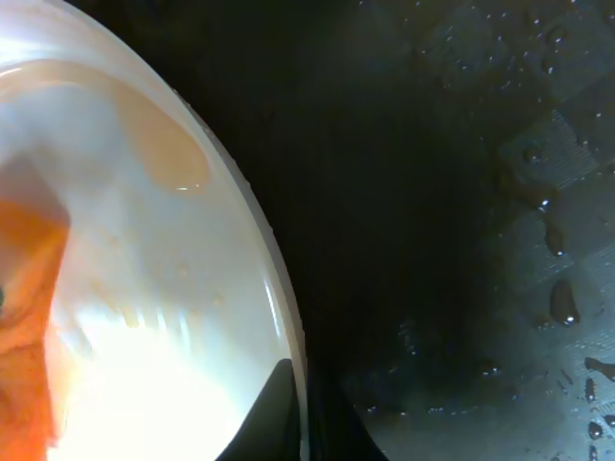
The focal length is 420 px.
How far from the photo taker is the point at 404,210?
3.50 inches

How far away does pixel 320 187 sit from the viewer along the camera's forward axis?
9.5 cm

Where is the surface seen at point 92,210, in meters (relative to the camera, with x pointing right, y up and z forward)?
(-0.060, 0.006, 0.116)

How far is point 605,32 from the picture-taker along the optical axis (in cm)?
7.2

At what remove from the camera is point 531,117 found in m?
0.08

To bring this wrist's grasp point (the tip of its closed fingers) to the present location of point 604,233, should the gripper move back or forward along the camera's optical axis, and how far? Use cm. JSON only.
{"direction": "back", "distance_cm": 1.9}

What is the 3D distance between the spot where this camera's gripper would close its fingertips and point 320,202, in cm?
4.1

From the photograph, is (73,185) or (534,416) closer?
(534,416)

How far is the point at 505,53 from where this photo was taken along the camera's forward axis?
0.08 m

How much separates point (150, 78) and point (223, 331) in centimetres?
6.6

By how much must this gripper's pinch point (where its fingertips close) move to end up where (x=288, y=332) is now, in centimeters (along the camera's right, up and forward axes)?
(-0.3, 1.1, 0.2)

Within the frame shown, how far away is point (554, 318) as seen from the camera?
8.1 centimetres

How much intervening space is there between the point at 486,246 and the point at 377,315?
2.8 cm

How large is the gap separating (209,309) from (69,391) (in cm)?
6.4

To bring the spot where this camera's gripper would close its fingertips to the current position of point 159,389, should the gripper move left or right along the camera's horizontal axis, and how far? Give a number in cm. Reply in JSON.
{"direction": "left", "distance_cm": 4.2}

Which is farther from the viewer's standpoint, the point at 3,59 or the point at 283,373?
the point at 3,59

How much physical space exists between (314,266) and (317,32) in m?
0.05

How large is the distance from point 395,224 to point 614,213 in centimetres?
4.0

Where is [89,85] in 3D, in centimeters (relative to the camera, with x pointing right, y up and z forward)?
(-5.7, 3.8, 10.8)

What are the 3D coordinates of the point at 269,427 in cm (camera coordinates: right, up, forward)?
(-0.6, -3.0, 6.4)

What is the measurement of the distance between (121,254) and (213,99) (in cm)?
5.0

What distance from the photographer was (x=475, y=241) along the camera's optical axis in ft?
0.28

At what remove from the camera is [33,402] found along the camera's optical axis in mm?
131

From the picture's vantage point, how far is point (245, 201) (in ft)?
0.32

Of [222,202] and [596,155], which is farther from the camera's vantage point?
[222,202]
